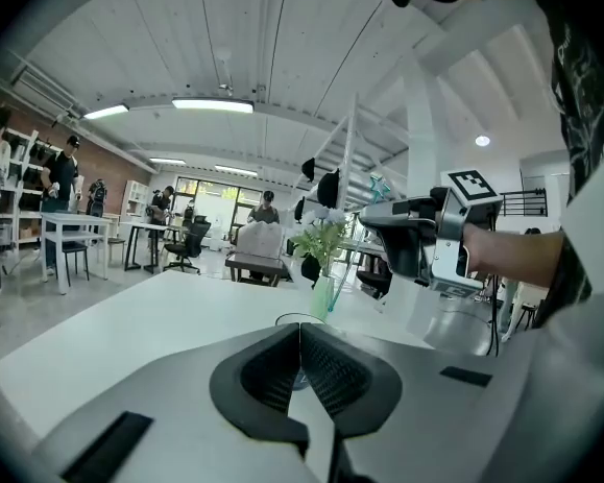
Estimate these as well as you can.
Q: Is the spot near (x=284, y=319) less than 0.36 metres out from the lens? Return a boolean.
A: true
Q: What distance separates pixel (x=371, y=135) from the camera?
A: 1.14 metres
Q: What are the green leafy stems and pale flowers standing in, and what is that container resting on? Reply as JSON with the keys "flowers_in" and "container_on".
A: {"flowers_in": "light green vase", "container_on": "white table"}
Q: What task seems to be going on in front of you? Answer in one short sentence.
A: Someone seems to be arranging flowers in a vase using hand-held grippers.
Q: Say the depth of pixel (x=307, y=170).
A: 1.61 metres
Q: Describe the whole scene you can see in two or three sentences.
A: A white table with a vase of flowers stands in a large, bright room with a white ceiling and long lights. A person's arm on the right holds a gripper device with a black-and-white square marker on it. In the background there are several people, more tables, chairs, shelves and large windows.
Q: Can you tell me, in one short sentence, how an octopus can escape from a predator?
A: An octopus can squirt a cloud of ink and jet away.
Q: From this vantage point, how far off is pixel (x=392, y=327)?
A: 0.43 metres
